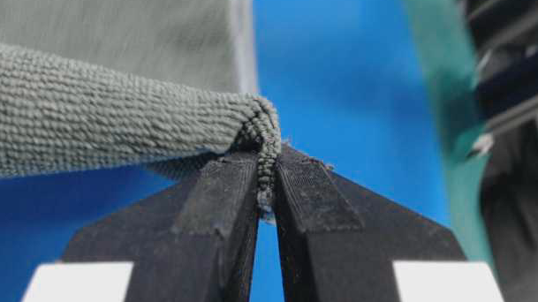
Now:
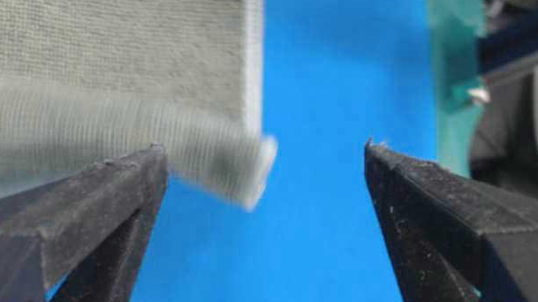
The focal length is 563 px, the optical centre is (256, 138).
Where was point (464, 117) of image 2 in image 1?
[470, 167]
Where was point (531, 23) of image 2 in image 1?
[531, 64]
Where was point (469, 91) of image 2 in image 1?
[473, 140]
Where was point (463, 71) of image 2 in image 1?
[464, 120]
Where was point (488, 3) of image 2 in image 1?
[481, 54]
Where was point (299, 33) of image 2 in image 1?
[294, 89]
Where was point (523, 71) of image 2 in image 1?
[527, 114]
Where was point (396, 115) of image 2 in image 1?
[400, 168]
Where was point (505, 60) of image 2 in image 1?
[508, 104]
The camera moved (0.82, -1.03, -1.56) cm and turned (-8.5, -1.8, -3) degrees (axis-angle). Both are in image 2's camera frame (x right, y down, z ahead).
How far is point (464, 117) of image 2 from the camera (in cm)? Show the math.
In image 1: (470, 167)
Lens distortion: small
Without the rotation = (470, 167) rotated by (8.5, 1.8, 3) degrees = (491, 95)
Disparity in x = 491 - 464 = 27 px
Pixels from centre = 491 - 256 = 235 px
Depth = (focal length × move right - pixels from centre × move ahead) / disparity = (563 × 0.82 - 235 × (-1.56)) / 27 = (461.66 - (-366.6)) / 27 = 828.26 / 27 = 30.7 cm
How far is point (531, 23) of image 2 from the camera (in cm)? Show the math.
In image 1: (531, 64)
Lens distortion: small
Without the rotation = (531, 64) rotated by (8.5, 1.8, 3) degrees = (568, -9)
Disparity in x = 568 - 531 = 37 px
Pixels from centre = 568 - 256 = 312 px
Depth = (focal length × move right - pixels from centre × move ahead) / disparity = (563 × 0.82 - 312 × (-1.56)) / 37 = (461.66 - (-486.72)) / 37 = 948.38 / 37 = 25.6 cm
